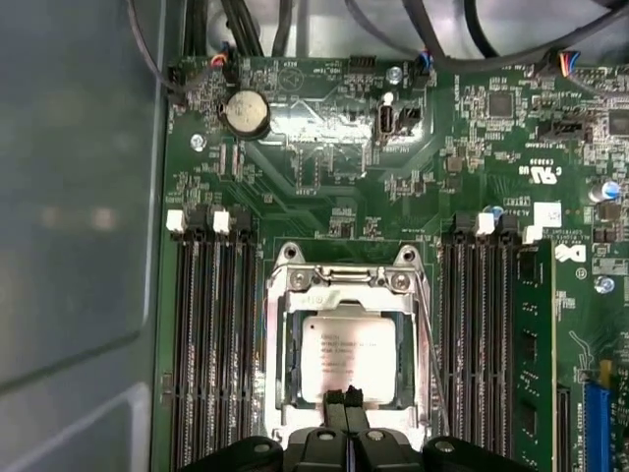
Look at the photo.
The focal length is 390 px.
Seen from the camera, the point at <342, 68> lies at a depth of 0.190 meters.
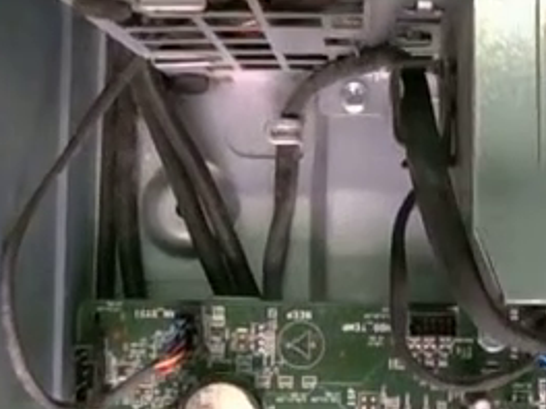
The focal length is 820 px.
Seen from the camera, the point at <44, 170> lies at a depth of 0.203 meters.
